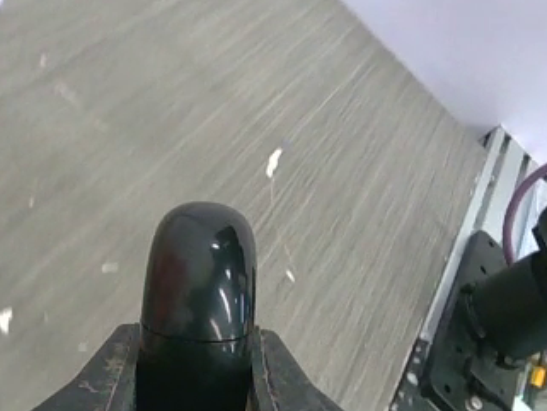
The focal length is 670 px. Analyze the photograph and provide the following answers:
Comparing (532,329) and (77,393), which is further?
(532,329)

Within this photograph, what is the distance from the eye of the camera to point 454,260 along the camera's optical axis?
0.544 m

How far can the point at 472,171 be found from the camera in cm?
65.5

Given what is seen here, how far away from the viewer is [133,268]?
1.114ft

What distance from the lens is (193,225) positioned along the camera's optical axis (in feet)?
0.389

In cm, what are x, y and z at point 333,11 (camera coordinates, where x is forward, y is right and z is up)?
(66.4, 5.5, 18.4)

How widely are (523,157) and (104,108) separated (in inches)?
20.08

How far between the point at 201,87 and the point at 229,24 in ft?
0.301

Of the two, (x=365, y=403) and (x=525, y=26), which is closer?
(x=365, y=403)

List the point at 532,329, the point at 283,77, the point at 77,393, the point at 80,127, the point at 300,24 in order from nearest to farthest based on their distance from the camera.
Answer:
the point at 77,393 → the point at 80,127 → the point at 532,329 → the point at 283,77 → the point at 300,24

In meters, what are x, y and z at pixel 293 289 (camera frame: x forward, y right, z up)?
(0.407, 0.012, -0.051)

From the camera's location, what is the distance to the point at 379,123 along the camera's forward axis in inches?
23.40

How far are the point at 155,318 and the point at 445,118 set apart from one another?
2.012 feet

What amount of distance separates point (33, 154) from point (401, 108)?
387 mm

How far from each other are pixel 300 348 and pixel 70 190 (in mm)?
157

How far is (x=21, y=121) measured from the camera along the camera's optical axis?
13.67 inches

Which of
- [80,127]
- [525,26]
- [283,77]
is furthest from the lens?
[525,26]

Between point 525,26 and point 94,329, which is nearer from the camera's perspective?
point 94,329

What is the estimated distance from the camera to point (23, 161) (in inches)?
13.13

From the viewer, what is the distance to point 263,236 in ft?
1.370

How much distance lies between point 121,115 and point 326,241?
15.8cm

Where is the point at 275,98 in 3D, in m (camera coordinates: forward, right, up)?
(0.515, 0.000, 0.080)

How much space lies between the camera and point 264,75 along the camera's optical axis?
20.53 inches
